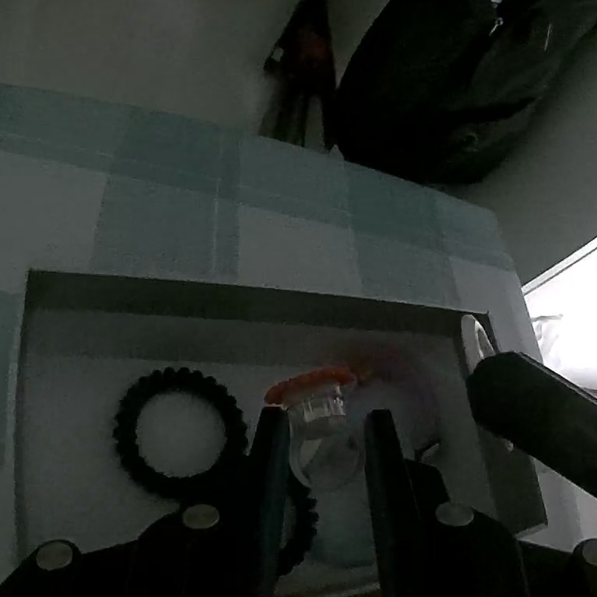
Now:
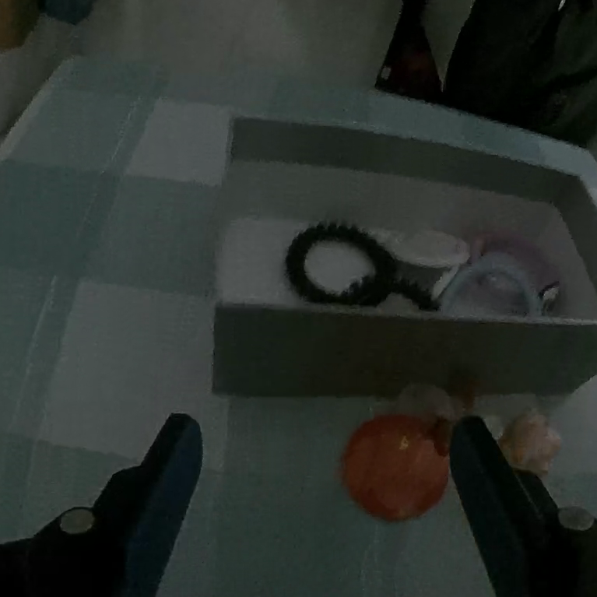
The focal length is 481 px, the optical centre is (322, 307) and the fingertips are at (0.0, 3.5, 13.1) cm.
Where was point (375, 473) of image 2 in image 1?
out of view
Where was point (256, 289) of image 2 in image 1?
[74, 480]
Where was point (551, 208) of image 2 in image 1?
[445, 332]
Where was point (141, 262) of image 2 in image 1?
out of view
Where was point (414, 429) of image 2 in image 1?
out of view
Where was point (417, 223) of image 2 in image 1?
[281, 351]
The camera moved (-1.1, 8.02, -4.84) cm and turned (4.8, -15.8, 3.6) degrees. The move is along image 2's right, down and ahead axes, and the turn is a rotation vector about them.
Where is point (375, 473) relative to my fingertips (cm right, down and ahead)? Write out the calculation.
Match in image 1: out of view, so can't triangulate
Estimated depth ≈ 17.2 cm
Right of the camera ≈ 2.0 cm
Down from the camera ≈ 6.2 cm
Offset = (right, down, depth) − fingertips = (2.0, 6.2, 17.2) − (0.0, 3.5, 13.1) = (2.0, 2.7, 4.1) cm
Is that point where the fingertips would close? no
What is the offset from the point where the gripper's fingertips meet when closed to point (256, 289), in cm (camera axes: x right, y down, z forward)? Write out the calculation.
Match in image 1: (74, 480)
Lens distortion: large, but it has little effect on this depth
Corrected for the turn = (74, 480) rotated by (-4.8, 15.8, -3.6) degrees = (230, 519)
Disparity in y = 519 − 289 = 230 px
Pixels from centre = 519 − 307 = 212 px
Depth = (focal length × move down − pixels from centre × move ahead) ÷ disparity = (481 × 8.02 − 212 × (-4.84)) ÷ 230 = (3857.62 − (-1026.08)) ÷ 230 = 4883.7 ÷ 230 = 21.2 cm
Right of the camera = (x − centre x) × depth ÷ focal length = (256 − 322) × 21.2 ÷ 481 = -2.9 cm
Down from the camera = (y − centre y) × depth ÷ focal length = (289 − 307) × 21.2 ÷ 481 = -0.8 cm
Offset = (right, down, depth) − fingertips = (-2.9, -0.8, 21.2) − (0.0, 3.5, 13.1) = (-2.9, -4.3, 8.1) cm
Is that point where the fingertips would close? no
